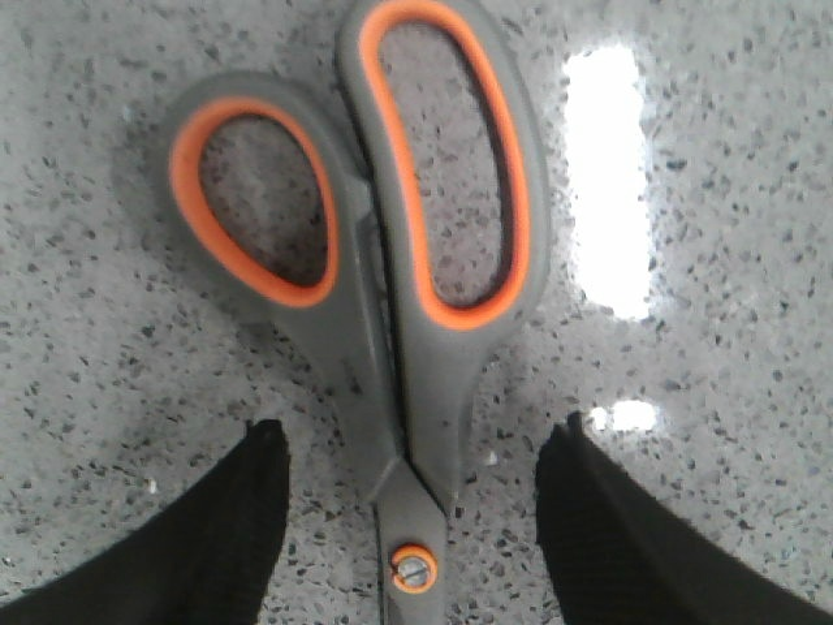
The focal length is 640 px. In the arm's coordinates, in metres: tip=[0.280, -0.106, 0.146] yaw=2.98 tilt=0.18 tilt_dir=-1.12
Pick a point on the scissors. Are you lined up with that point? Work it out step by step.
Scissors: at (400, 396)
Going straight down, the gripper lands at: (422, 427)
Gap right in the picture ≈ -0.006 m
Gap up in the picture ≈ 0.005 m
Picture right, in the arm's axes = (cos(yaw), sin(yaw)) = (cos(2.98), sin(2.98)) = (-0.987, 0.161)
Picture up, in the arm's axes = (-sin(yaw), cos(yaw)) = (-0.161, -0.987)
Move = gap right × picture right + gap up × picture up = -0.006 × (-0.987, 0.161) + 0.005 × (-0.161, -0.987) = (0.005, -0.006) m
Goal = tip + move = (0.280, -0.106) + (0.005, -0.006) = (0.285, -0.112) m
Length of the move = √(0.005² + (-0.006)²) = 0.008 m
Lined up (within 0.02 m)? 0.008 < 0.02, so yes
